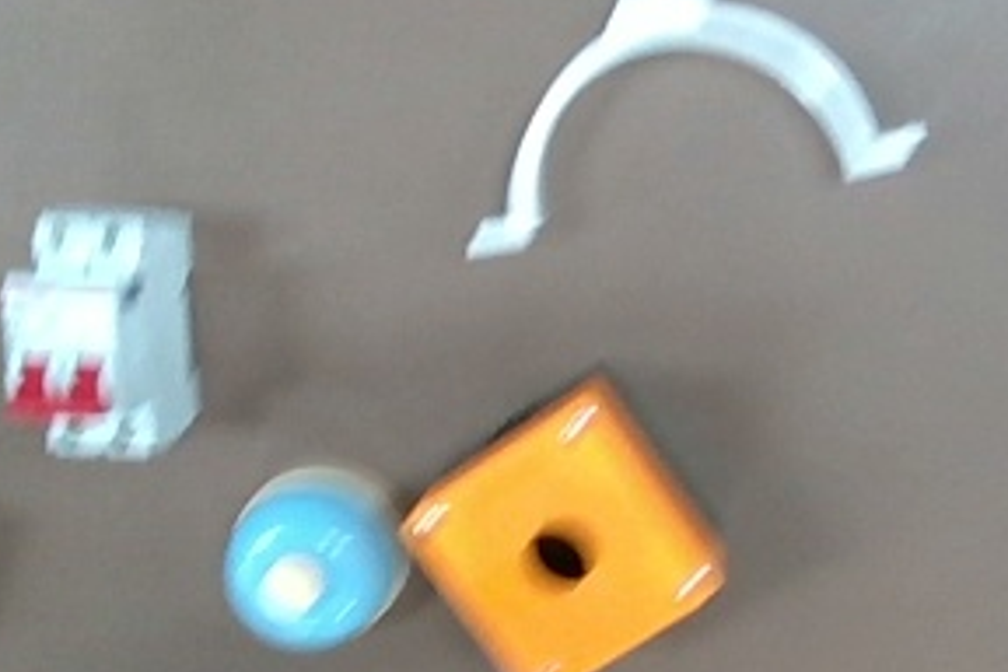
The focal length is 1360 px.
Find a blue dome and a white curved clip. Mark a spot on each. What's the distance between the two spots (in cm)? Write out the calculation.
Blue dome: pixel (316, 561), depth ≈ 46.6 cm
White curved clip: pixel (666, 8), depth ≈ 44.0 cm
Gap in the image plane ≈ 21.8 cm
Depth gap = 46.6 − 44.0 = 2.6 cm
Distance = √(gap in the image plane² + depth gap²) = √(21.8² + 2.6²) = 22.0 cm
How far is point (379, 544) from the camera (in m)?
0.479
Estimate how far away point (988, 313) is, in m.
0.474
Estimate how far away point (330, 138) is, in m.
0.468
